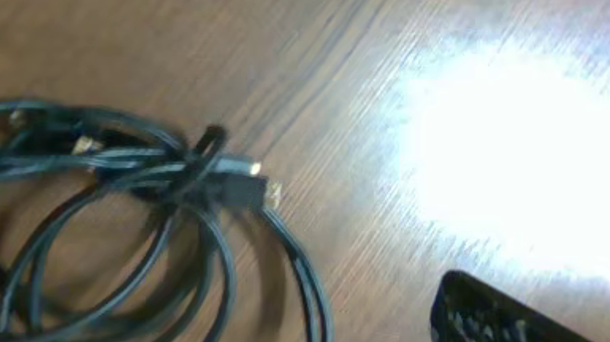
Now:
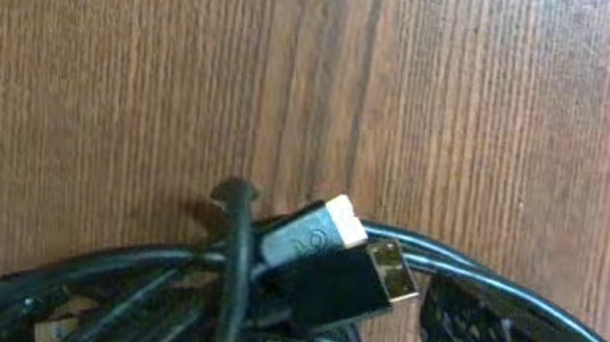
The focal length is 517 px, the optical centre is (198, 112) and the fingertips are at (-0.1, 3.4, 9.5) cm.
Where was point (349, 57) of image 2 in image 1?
[285, 114]
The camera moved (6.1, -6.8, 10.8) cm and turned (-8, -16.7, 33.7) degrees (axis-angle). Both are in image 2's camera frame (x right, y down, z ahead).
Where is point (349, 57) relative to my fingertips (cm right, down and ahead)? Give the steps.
Match in image 1: (285, 114)
Lens distortion: small
Without the rotation = (285, 114) rotated by (8, 16.7, -33.7) degrees = (409, -59)
Shift in y = -59 - 57 = -116 px
Pixels from centre = -59 - 112 = -171 px
Depth = (focal length * move down - pixels from centre * move ahead) / shift = (517 * (-6.8) - (-171) * 10.8) / (-116) = (-3515.6 - (-1846.8)) / (-116) = -1668.8 / (-116) = 14.4 cm
Right of the camera = (x - centre x) * depth / focal length = (349 - 198) * 14.4 / 517 = 4.2 cm
Down from the camera = (y - centre y) * depth / focal length = (57 - 112) * 14.4 / 517 = -1.5 cm
Offset = (right, down, depth) - fingertips = (4.2, -1.5, 14.4) - (-0.1, 3.4, 9.5) = (4.3, -4.9, 4.9) cm
Between the fingers? no
